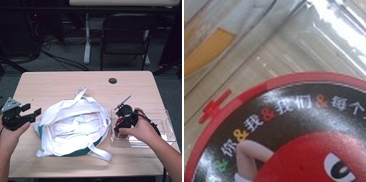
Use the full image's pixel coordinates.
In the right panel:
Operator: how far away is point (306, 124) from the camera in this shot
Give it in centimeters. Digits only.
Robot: 7
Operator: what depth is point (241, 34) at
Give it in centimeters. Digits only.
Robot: 15
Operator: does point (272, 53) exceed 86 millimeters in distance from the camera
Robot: Yep.
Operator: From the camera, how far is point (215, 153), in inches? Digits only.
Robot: 3
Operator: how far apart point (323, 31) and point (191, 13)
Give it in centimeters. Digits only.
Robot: 8
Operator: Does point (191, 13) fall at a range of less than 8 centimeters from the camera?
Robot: Nope.
